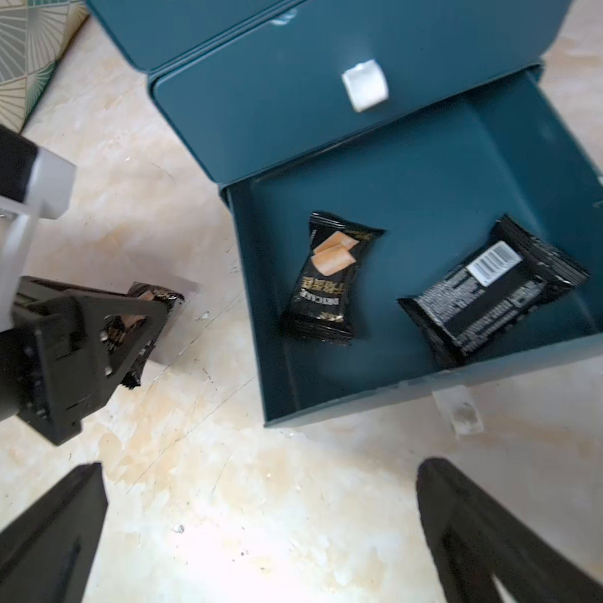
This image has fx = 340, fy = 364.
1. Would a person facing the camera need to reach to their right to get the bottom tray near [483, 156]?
No
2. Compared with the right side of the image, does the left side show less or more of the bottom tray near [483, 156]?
Less
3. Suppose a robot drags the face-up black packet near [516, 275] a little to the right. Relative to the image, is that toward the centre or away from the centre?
Away from the centre
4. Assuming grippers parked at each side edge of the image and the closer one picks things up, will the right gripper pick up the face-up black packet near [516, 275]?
Yes
